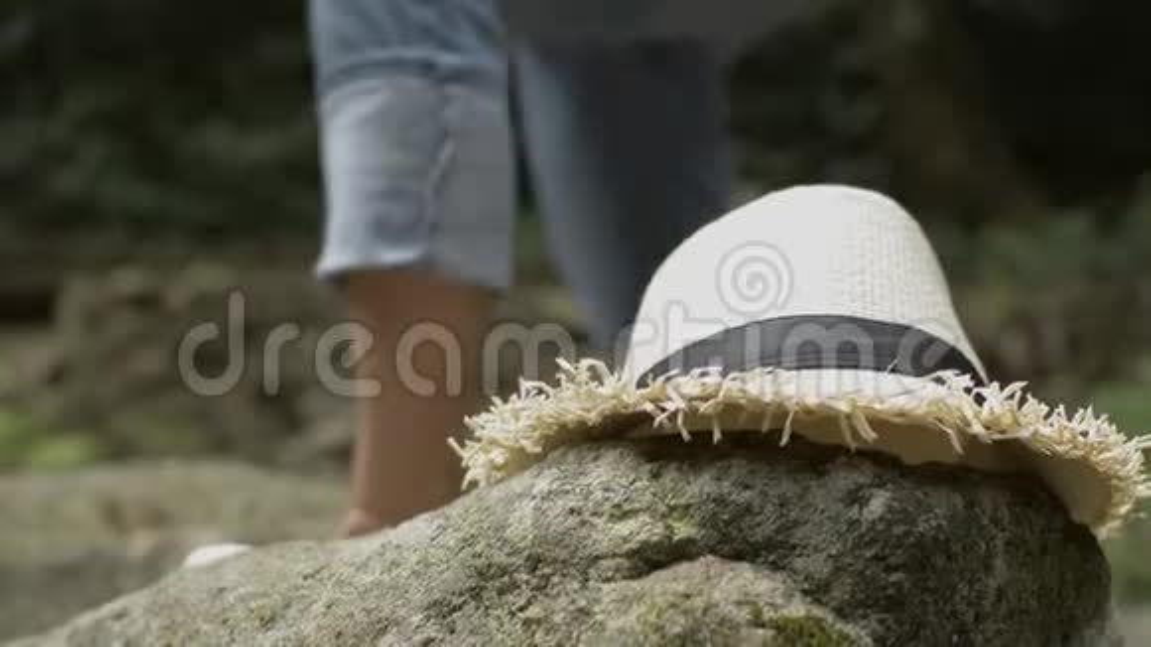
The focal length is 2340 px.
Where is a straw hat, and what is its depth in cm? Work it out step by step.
Position in the image: (814, 360)
Endpoints: (469, 419), (1148, 443)
Span in the image = sqrt((1148 - 469)**2 + (443 - 419)**2) = 679 px
Physical span ~ 32.0 cm
Distance = focal length * physical span / span in the image = 2340 * 32.0 / 679 = 110.3 cm
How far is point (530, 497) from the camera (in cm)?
107.2
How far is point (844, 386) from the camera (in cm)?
106.1
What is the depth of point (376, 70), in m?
1.443
